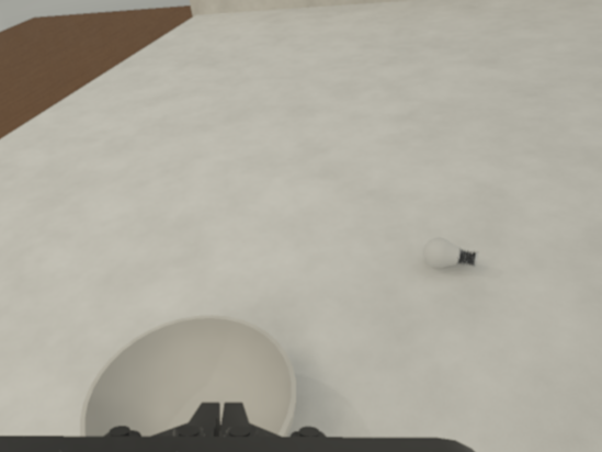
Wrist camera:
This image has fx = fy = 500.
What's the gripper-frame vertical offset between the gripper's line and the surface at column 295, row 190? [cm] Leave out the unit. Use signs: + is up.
+6.1

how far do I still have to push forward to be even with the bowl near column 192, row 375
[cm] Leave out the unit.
21.9

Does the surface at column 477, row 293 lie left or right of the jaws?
right

